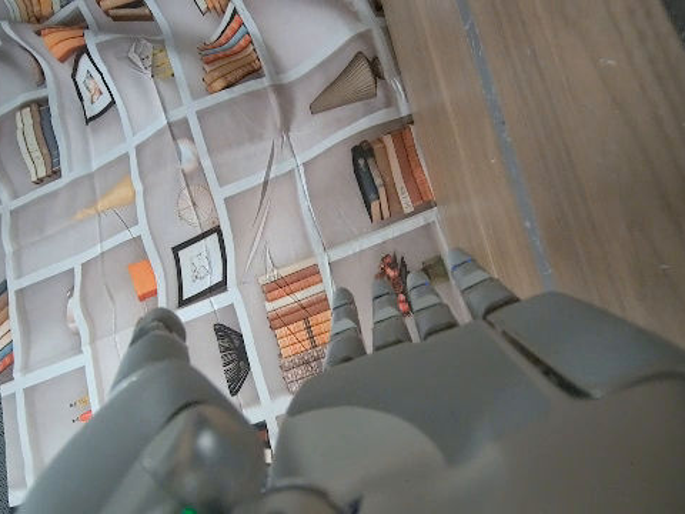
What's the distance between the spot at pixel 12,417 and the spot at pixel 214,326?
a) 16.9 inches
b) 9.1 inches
a
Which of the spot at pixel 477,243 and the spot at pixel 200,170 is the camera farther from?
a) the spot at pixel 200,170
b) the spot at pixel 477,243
a
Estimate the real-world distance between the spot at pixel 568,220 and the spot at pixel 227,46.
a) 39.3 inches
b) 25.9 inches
b
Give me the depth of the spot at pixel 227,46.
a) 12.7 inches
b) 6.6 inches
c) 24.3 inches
c
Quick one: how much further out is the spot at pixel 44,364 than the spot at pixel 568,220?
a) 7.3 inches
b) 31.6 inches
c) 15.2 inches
c
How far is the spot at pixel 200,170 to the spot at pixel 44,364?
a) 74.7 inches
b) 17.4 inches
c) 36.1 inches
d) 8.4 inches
b
